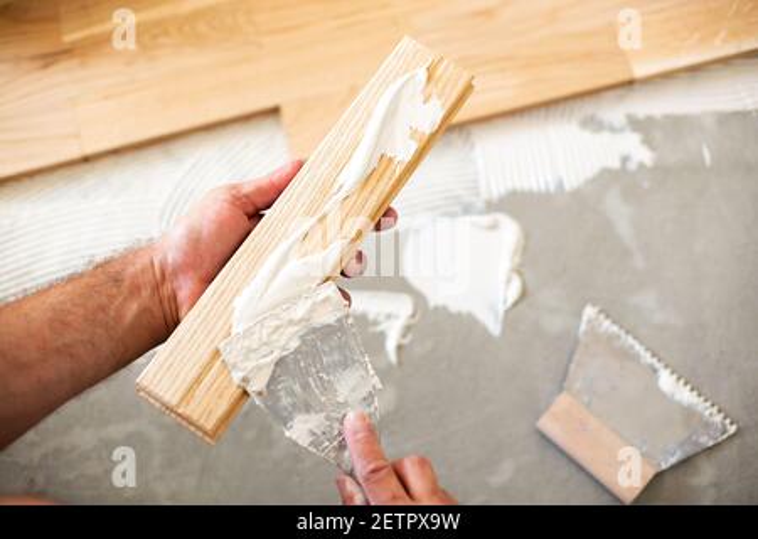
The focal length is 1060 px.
how wide the wooden plank located at (312, 187) is?
Options: 1.7 centimetres | 6.7 centimetres | 3.3 centimetres | 13.6 centimetres
-> 6.7 centimetres
Tell me: the wooden plank located at (312, 187) or the trowel wooden handle located at (597, 447), which is nearer the camera?
Options: the wooden plank | the trowel wooden handle
-> the wooden plank
Looking at this picture, how long is the wooden plank located at (312, 187)?
Options: 16.0 centimetres | 22.9 centimetres | 46.7 centimetres | 32.7 centimetres
-> 32.7 centimetres
Please, the length of the trowel serrated edge located at (659, 369)?
Options: 12.5 centimetres | 18.3 centimetres
-> 18.3 centimetres
What is the distance between the camera and the trowel serrated edge located at (659, 369)?
Options: 99.9 centimetres | 151.6 centimetres
-> 99.9 centimetres
How far apart, point to point, are the notched trowel located at (627, 410) and the trowel wooden handle located at (597, 447)?
Options: 5.0 centimetres | 8.8 centimetres
-> 5.0 centimetres
